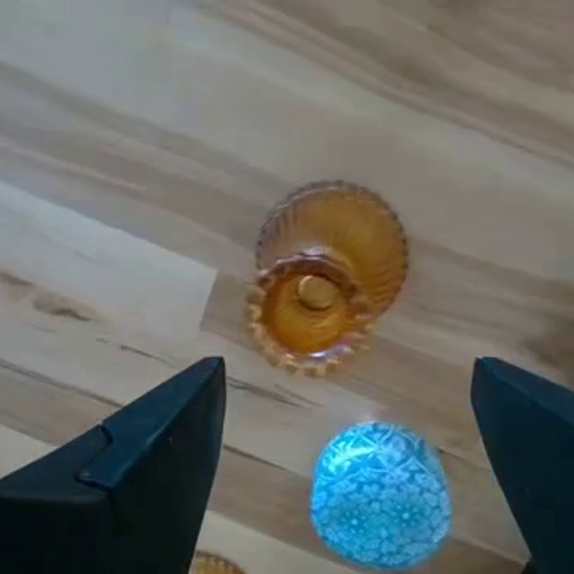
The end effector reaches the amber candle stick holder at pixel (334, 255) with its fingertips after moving 0.3 centimetres to the left, 1.1 centimetres up and 5.0 centimetres forward.
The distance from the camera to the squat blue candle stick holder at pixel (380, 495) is 22.3 centimetres.
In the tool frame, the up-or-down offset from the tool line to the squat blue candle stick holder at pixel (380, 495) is 10.6 centimetres down.
